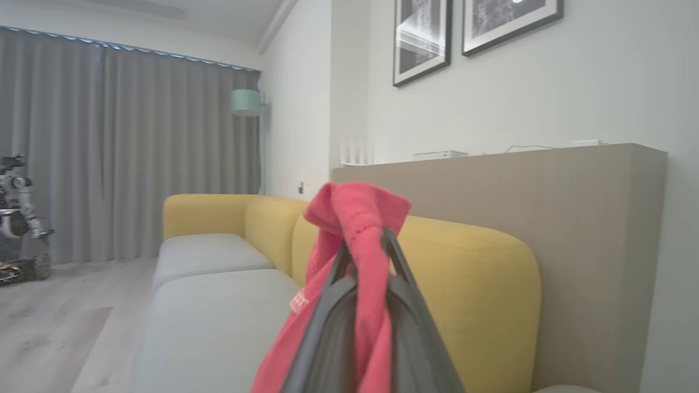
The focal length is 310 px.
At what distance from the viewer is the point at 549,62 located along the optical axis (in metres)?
1.010

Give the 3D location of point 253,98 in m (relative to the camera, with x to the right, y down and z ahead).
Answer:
(-0.939, -0.965, 3.103)

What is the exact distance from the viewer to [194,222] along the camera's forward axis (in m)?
2.582

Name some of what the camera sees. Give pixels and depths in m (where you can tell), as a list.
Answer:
- beige partition [529,178]: 0.800 m
- garment [357,206]

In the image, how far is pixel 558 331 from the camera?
2.334 ft

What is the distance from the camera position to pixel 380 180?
1.428 m

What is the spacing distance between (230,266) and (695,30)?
6.109 feet

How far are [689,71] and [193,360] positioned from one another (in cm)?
140.4

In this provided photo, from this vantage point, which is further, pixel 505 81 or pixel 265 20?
pixel 265 20

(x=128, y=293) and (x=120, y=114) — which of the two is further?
(x=120, y=114)

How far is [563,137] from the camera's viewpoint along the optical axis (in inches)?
37.91

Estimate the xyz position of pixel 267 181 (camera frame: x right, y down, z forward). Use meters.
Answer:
(-0.846, -0.149, 3.254)

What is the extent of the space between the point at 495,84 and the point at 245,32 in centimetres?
305.1

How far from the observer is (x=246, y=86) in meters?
3.641

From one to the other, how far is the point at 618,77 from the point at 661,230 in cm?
45.2

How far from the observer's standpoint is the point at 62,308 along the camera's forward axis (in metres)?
1.814

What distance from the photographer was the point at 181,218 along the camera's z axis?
2.560 metres

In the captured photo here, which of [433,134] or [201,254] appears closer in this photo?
[433,134]
